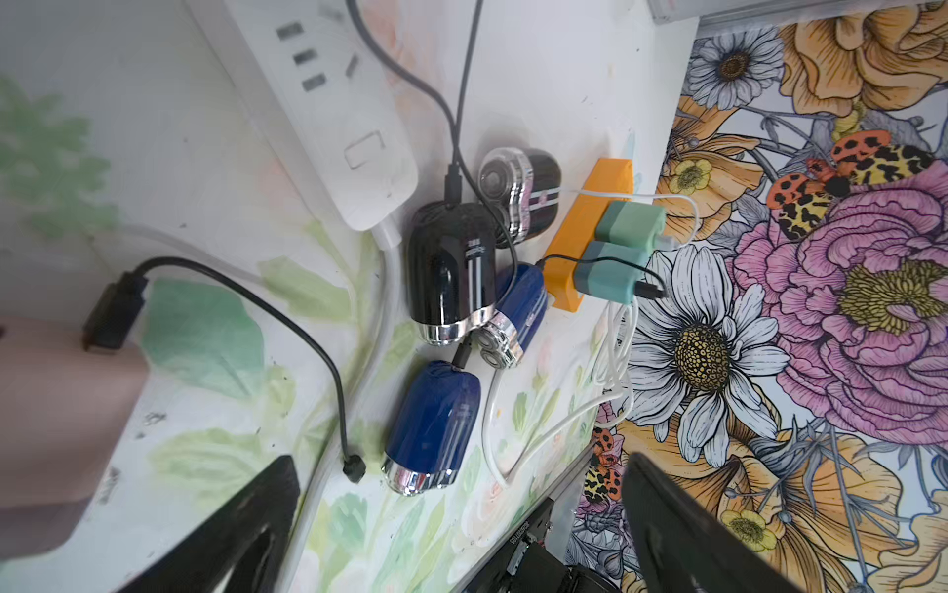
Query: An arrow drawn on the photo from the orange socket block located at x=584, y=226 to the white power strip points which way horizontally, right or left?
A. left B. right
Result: A
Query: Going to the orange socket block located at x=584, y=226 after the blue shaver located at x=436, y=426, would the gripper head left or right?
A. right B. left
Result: A
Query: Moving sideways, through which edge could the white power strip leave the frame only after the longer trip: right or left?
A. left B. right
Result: B
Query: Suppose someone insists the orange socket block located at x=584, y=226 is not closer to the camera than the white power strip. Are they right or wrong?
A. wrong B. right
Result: B
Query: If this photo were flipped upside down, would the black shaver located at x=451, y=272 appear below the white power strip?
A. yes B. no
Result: B
